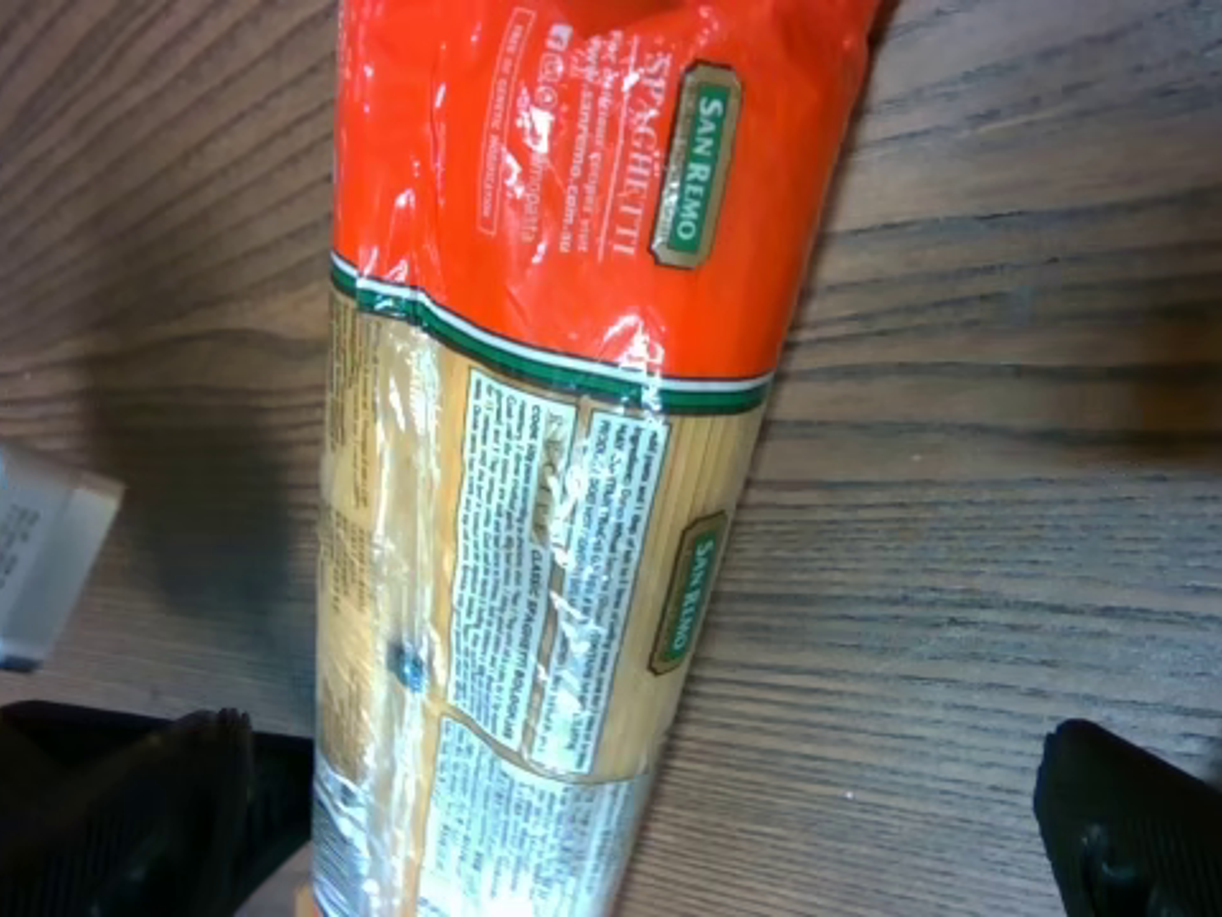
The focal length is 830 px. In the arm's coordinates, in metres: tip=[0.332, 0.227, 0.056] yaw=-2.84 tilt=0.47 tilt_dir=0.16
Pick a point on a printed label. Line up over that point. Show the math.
Printed label: at (528, 831)
Where the gripper would land: (806, 538)
Error right in the picture ≈ -0.041 m
Error up in the picture ≈ -0.060 m
Picture right, in the arm's axes = (cos(yaw), sin(yaw)) = (cos(-2.84), sin(-2.84)) = (-0.955, -0.297)
Picture up, in the arm's axes = (-sin(yaw), cos(yaw)) = (0.297, -0.955)
Move = error right · picture right + error up · picture up = -0.041 · (-0.955, -0.297) + (-0.060) · (0.297, -0.955) = (0.021, 0.069) m
Target = tip + move = (0.332, 0.227) + (0.021, 0.069) = (0.353, 0.296) m
Distance to move = √(0.021² + 0.069²) = 0.072 m
Already lined up (within 0.02 m)? 0.072 ≥ 0.02, so no
